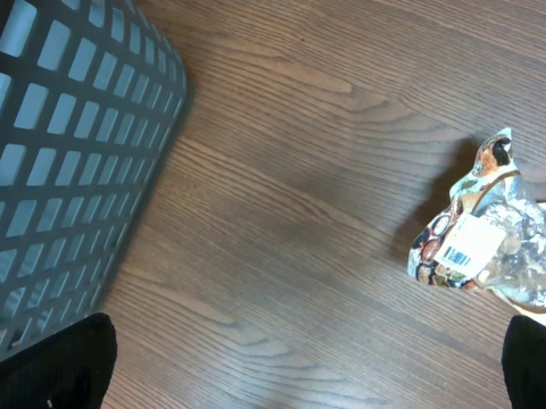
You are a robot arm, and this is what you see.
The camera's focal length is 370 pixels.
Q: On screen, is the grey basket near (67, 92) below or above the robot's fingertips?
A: The grey basket near (67, 92) appears above the robot's fingertips in the picture.
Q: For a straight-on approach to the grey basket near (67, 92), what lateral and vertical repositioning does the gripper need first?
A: The gripper is lined up with the grey basket once it moves 15.4 centimetres left and 3.4 centimetres up.
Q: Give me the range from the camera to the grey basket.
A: Measured from the camera, the grey basket is 23.7 centimetres away.
